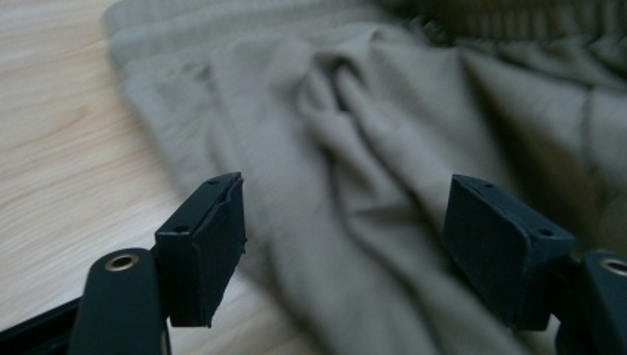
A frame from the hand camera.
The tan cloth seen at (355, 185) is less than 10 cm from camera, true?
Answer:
no
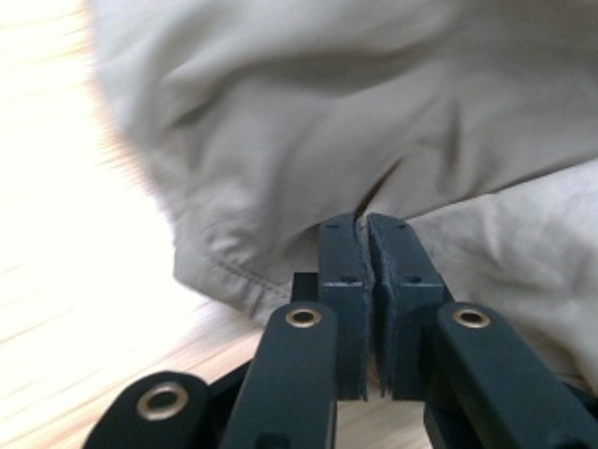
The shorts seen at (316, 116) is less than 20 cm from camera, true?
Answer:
yes
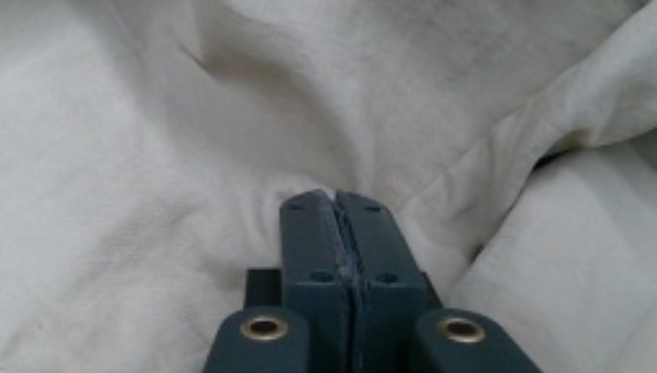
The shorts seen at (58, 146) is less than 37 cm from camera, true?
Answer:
yes
